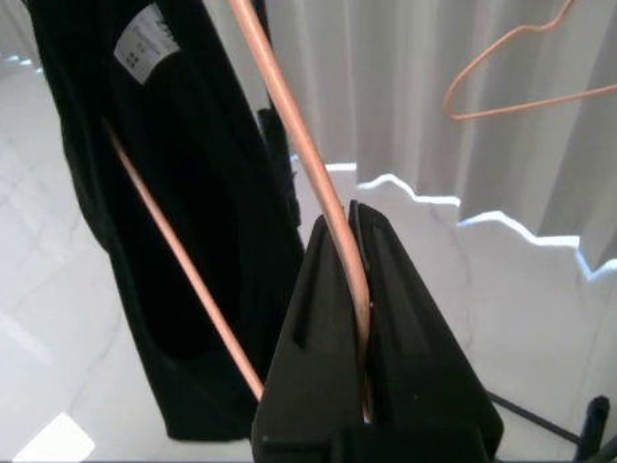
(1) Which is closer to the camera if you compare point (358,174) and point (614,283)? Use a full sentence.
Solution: Of point (358,174) and point (614,283), the shallower in depth is point (614,283).
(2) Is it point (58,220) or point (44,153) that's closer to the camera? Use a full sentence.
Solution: Between point (44,153) and point (58,220), the nearer to the camera turns out to be point (58,220).
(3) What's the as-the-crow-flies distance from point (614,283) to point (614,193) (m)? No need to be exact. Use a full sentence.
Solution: The real-world distance between point (614,283) and point (614,193) is approximately 0.3 m.
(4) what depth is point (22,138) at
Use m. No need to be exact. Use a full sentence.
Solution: Along the camera's viewing axis, point (22,138) is 2.1 m out.
